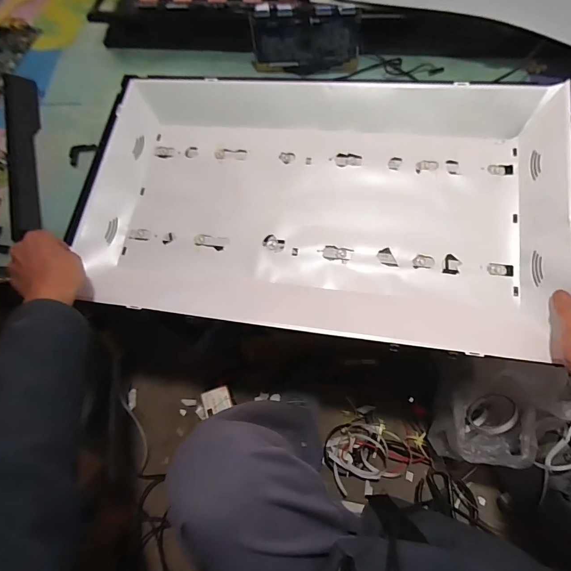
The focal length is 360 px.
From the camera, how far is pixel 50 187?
63.5 cm

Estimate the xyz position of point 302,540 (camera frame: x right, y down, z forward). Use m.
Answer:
(0.016, 0.235, 0.333)

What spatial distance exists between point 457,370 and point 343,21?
2.070ft

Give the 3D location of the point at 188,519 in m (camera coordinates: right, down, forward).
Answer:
(-0.075, 0.179, 0.280)

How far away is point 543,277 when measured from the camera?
46.2 centimetres

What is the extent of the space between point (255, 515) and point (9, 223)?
62.6 cm

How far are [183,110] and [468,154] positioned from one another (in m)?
0.478

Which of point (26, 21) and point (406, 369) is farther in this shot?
point (26, 21)

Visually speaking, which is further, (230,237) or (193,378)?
(193,378)

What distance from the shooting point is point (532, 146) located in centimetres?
50.9

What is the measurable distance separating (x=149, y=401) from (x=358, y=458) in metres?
0.442

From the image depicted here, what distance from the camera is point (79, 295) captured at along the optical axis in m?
0.504

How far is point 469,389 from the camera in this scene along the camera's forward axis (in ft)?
1.925

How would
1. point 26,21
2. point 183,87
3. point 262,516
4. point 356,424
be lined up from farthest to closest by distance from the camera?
point 26,21 > point 356,424 > point 183,87 > point 262,516

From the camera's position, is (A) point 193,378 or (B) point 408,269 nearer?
(B) point 408,269

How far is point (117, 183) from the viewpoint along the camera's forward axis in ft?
1.972

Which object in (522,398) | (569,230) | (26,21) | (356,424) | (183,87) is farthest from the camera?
(26,21)

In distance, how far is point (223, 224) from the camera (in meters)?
0.574

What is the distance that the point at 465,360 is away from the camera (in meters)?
0.584

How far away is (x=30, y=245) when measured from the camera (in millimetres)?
447

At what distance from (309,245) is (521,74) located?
523mm

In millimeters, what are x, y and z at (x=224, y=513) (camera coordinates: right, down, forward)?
(-47, 177, 282)

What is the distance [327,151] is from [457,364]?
414 millimetres
